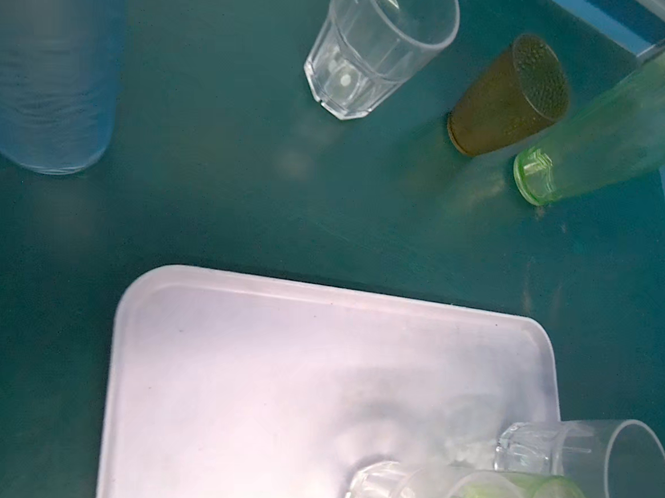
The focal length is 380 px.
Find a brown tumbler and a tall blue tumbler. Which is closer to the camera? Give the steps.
Brown tumbler: pixel (518, 99), depth ~ 30.9 cm
Tall blue tumbler: pixel (16, 7), depth ~ 11.0 cm
Compare the depths: 11.0 < 30.9
Closer to the camera: tall blue tumbler
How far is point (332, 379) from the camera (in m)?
0.27
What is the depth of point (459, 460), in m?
0.31
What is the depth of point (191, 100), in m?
0.26
